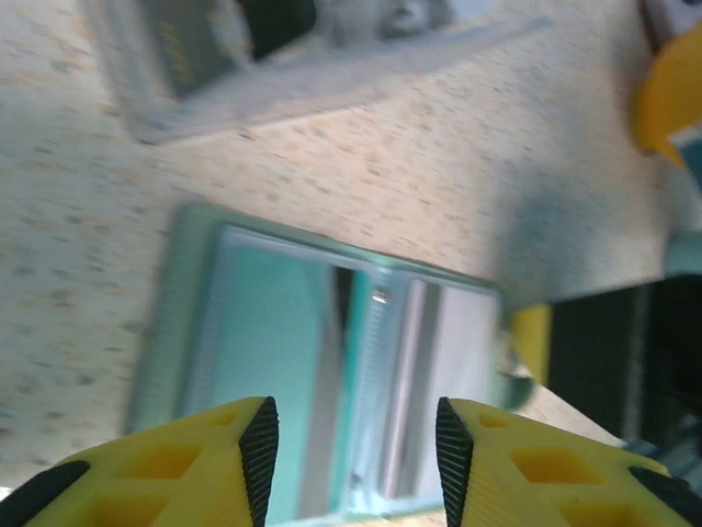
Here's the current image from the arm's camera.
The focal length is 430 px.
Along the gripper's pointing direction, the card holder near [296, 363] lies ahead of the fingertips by 5 cm.
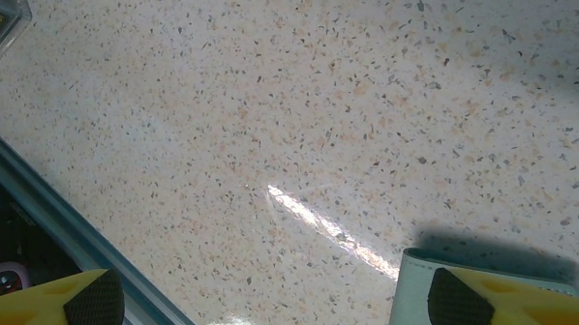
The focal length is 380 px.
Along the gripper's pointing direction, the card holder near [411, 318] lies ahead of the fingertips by 6 cm.
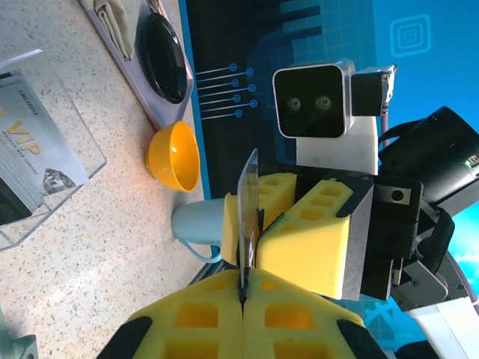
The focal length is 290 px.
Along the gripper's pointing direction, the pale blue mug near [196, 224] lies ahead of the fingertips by 34 cm.
